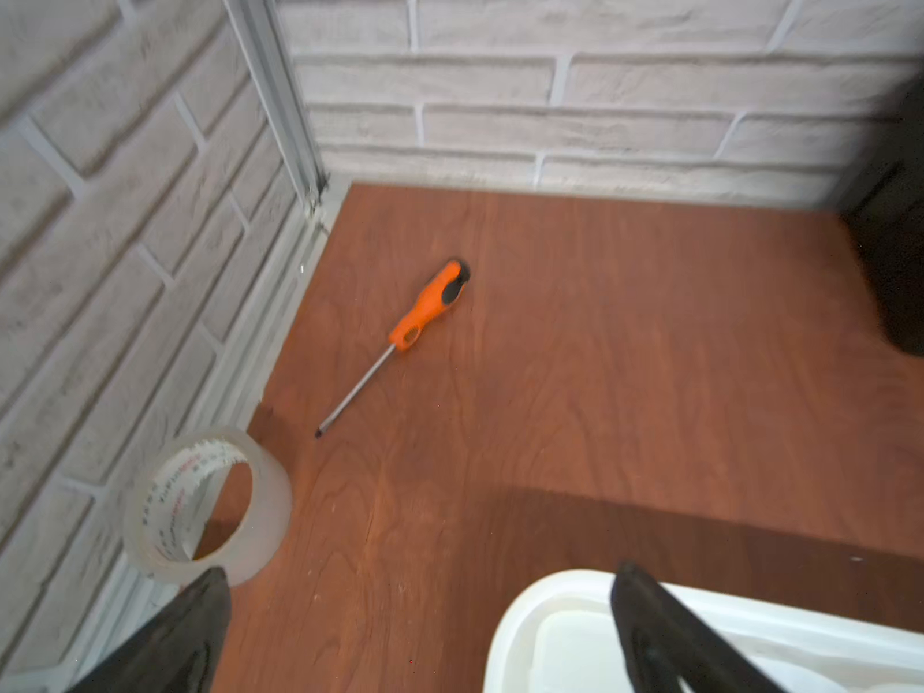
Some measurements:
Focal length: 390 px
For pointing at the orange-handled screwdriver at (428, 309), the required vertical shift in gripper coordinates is down.
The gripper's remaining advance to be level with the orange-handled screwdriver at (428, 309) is 27.8 centimetres.
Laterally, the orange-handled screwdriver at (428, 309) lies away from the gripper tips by 0.4 centimetres to the right.
